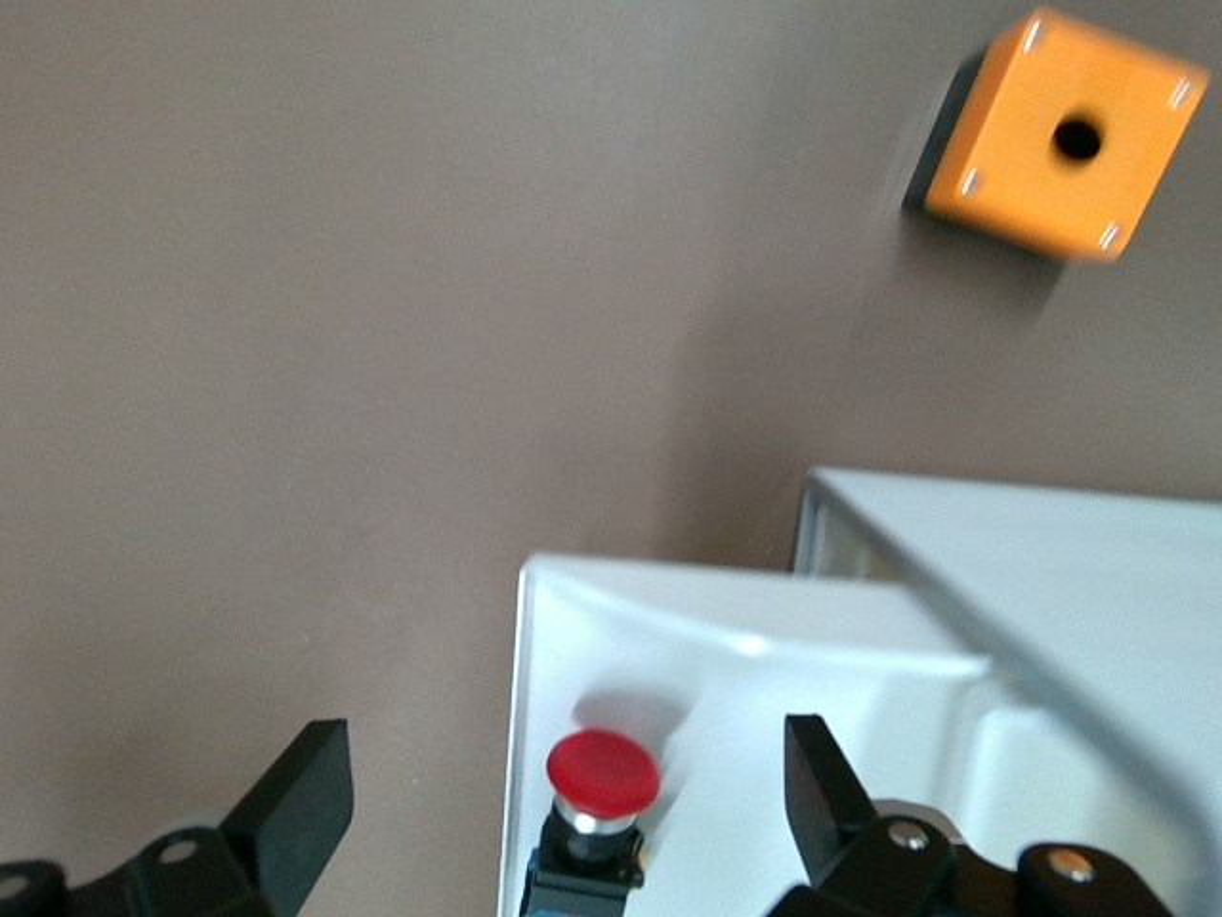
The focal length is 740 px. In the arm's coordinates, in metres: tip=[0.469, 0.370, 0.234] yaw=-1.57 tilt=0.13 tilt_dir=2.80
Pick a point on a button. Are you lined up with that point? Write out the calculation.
Button: pixel (602, 795)
Going straight down, the gripper lands at: (590, 586)
Error right in the picture ≈ 0.003 m
Error up in the picture ≈ -0.072 m
Picture right, in the arm's axes = (cos(yaw), sin(yaw)) = (cos(-1.57), sin(-1.57)) = (0.001, -1.000)
Picture up, in the arm's axes = (-sin(yaw), cos(yaw)) = (1.000, 0.001)
Move = error right · picture right + error up · picture up = 0.003 · (0.001, -1.000) + (-0.072) · (1.000, 0.001) = (-0.072, -0.003) m
Target = tip + move = (0.469, 0.370) + (-0.072, -0.003) = (0.397, 0.367) m
Length of the move = √((-0.072)² + (-0.003)²) = 0.072 m
Lined up (within 0.02 m)? 0.072 ≥ 0.02, so no
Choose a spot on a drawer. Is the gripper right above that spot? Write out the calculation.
Drawer: pixel (724, 640)
Going straight down, the gripper lands at: (590, 586)
Error right in the picture ≈ 0.041 m
Error up in the picture ≈ -0.009 m
Picture right, in the arm's axes = (cos(yaw), sin(yaw)) = (cos(-1.57), sin(-1.57)) = (0.001, -1.000)
Picture up, in the arm's axes = (-sin(yaw), cos(yaw)) = (1.000, 0.001)
Move = error right · picture right + error up · picture up = 0.041 · (0.001, -1.000) + (-0.009) · (1.000, 0.001) = (-0.009, -0.041) m
Target = tip + move = (0.469, 0.370) + (-0.009, -0.041) = (0.460, 0.329) m
Length of the move = √((-0.009)² + (-0.041)²) = 0.042 m
Lined up (within 0.02 m)? 0.042 ≥ 0.02, so no
